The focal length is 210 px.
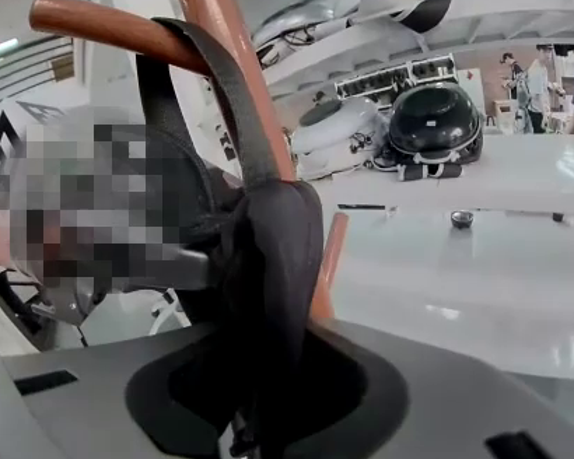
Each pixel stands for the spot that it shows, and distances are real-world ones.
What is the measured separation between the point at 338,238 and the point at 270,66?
0.583 metres

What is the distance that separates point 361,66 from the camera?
2.793ft

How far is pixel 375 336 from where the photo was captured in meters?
0.080

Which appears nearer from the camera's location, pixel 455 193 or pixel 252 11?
pixel 455 193

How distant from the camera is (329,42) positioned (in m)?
0.414

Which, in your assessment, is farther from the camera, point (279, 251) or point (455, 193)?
point (455, 193)

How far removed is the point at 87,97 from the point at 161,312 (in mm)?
3091

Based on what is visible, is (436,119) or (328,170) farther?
(328,170)

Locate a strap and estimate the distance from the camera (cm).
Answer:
[276, 253], 8.0 cm

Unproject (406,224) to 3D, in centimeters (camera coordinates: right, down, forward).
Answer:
(63.4, -1.7, 105.9)

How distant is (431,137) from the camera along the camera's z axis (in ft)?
1.699

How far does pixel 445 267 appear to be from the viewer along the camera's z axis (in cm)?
75.2

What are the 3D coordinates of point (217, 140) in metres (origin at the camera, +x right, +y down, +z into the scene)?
(-0.399, -0.513, 1.122)

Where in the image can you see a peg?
[98, 23]

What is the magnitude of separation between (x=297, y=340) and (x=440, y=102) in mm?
750

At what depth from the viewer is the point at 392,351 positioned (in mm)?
67

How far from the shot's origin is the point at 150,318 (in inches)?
57.19

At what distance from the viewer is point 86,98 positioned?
6.126 feet

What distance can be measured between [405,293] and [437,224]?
0.459 m
